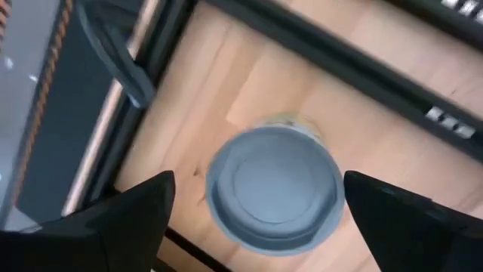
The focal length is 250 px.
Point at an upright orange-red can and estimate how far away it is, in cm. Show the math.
Position in the image: (272, 190)
Edges: (220, 227), (330, 156)
Apparent span = sqrt((330 - 220)^2 + (227 - 156)^2) = 131 px
Actual span ≈ 6.5 cm
Depth = focal length * actual span / apparent span = 250 * 6.5 / 131 = 12.4 cm
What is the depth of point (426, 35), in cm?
16.1
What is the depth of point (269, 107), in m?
0.199
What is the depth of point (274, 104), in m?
0.198
